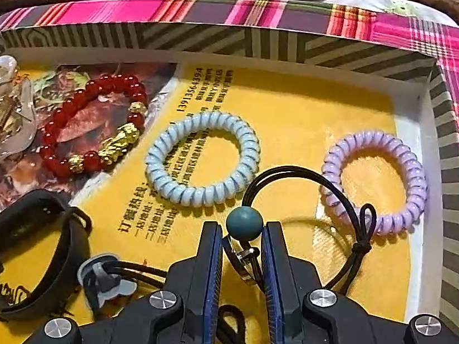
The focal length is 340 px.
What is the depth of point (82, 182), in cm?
16.6
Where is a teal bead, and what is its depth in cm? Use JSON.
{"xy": [245, 222], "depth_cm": 11.7}
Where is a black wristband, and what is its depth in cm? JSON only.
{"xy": [38, 210], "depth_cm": 14.1}
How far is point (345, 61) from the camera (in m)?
0.176
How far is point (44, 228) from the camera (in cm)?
15.0
